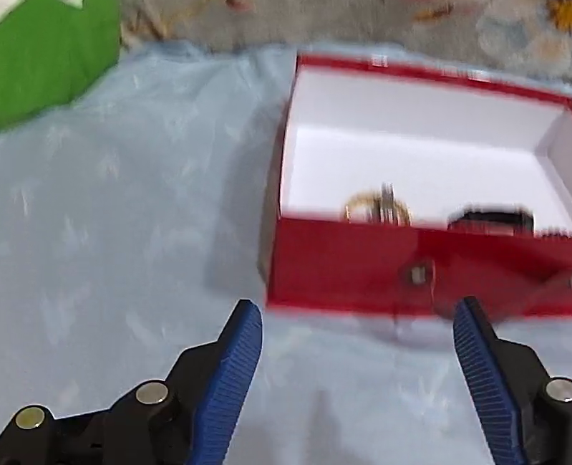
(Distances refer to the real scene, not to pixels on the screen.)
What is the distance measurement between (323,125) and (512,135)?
0.743ft

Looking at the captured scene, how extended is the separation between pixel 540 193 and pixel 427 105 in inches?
6.41

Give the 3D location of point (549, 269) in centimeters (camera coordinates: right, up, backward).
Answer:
(18.6, -3.0, -27.3)

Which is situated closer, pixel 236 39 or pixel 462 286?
pixel 462 286

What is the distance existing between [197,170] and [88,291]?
16.8cm

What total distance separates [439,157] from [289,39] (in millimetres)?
277

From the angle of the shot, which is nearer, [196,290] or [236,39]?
[196,290]

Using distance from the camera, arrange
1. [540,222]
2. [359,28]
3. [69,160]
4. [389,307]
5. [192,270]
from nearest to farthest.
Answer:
1. [389,307]
2. [192,270]
3. [540,222]
4. [69,160]
5. [359,28]

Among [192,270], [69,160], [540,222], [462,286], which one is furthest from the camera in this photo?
[69,160]

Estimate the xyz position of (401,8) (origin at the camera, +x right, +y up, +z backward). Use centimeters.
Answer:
(14.6, 29.4, -51.2)

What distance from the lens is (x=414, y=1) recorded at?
0.499 m

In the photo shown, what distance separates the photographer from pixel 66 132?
18.20 inches

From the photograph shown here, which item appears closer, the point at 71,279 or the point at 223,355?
the point at 223,355

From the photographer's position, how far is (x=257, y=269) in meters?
0.341

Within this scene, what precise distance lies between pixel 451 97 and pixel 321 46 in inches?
8.02

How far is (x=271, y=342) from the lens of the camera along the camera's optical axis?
0.970ft

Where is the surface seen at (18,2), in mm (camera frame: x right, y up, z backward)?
(-349, 269, -421)

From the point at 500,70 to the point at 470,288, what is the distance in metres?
0.428

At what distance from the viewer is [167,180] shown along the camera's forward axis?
0.409 m

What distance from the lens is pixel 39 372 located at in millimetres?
260

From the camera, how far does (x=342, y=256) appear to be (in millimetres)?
277

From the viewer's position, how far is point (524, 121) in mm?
448

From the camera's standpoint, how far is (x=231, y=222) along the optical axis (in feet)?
1.236
